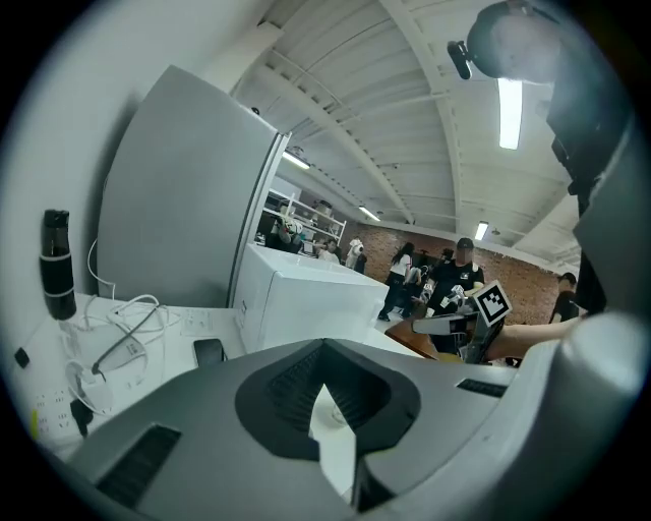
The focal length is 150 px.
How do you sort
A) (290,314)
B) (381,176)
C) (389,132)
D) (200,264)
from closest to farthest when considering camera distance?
(290,314) < (200,264) < (389,132) < (381,176)

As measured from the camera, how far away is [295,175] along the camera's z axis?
132.55 inches

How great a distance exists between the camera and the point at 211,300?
0.530 metres

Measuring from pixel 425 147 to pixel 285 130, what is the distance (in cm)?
235.7

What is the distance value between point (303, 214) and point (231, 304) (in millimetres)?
3455

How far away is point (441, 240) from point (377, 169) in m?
2.708

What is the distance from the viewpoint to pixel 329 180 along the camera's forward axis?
373.4cm

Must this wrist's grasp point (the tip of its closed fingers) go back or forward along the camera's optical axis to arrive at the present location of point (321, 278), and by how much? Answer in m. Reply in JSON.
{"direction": "forward", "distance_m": 0.236}

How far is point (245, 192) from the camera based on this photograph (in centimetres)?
51.8

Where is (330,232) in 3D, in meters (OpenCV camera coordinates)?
(0.132, -0.804, 4.236)

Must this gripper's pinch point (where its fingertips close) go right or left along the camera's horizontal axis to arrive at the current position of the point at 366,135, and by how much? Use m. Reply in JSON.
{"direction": "right", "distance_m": 0.627}

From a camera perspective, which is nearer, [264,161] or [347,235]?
[264,161]

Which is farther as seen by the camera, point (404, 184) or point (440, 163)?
point (404, 184)

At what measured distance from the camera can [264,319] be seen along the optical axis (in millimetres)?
276

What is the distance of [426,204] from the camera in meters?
3.277

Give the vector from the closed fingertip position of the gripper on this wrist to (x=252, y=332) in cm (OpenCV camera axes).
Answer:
(-17.5, 11.1, 20.7)

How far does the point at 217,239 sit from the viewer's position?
49.2 cm

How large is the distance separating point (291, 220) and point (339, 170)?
7.284 ft

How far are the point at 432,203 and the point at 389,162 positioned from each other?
1610 mm

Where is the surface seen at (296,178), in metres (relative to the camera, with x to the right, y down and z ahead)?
(-0.695, -1.998, 3.412)

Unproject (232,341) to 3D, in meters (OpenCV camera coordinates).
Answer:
(-0.259, 0.224, 0.361)

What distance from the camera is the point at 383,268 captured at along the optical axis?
4.260 metres

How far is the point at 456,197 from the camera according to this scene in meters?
2.224

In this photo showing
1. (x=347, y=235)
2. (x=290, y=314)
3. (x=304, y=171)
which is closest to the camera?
(x=290, y=314)

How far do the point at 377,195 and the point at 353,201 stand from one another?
758 millimetres

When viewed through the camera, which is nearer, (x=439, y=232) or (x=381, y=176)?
(x=381, y=176)

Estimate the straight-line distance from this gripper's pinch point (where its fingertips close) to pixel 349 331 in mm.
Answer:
397
